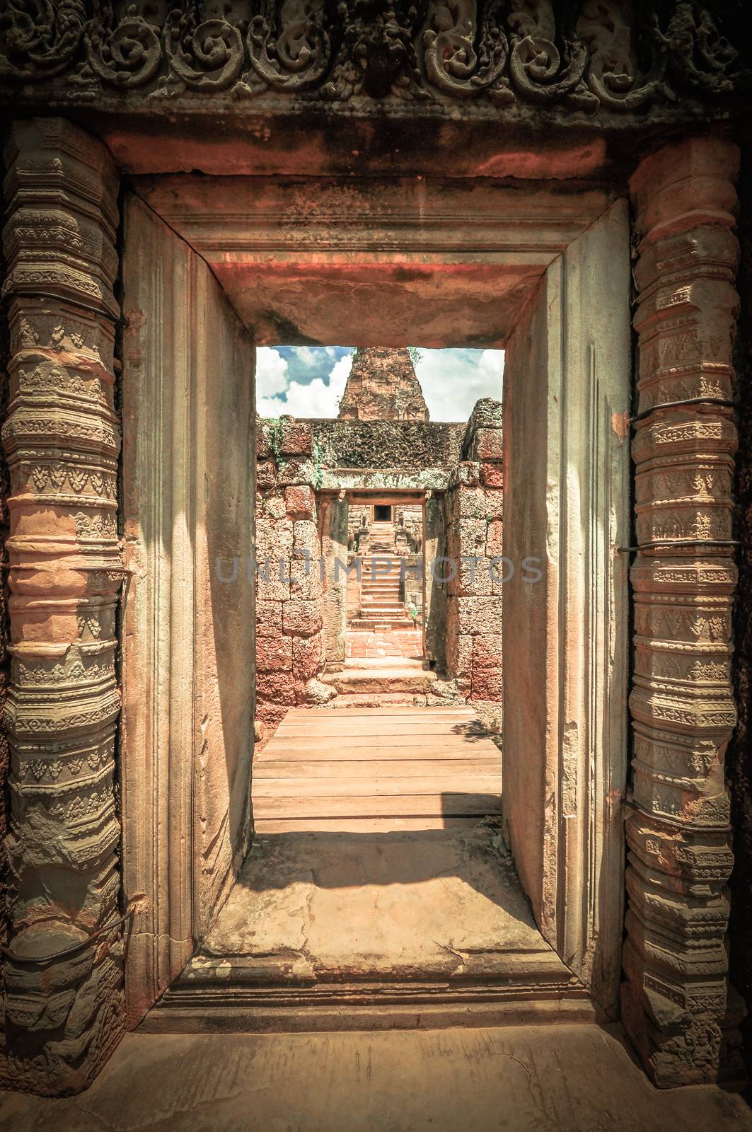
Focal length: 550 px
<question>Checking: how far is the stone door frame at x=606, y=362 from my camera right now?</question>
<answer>5.5 ft</answer>
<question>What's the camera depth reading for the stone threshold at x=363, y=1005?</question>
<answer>5.4 ft</answer>
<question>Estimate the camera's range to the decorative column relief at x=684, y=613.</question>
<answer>5.0 ft</answer>
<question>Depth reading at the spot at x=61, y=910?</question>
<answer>4.8 ft</answer>
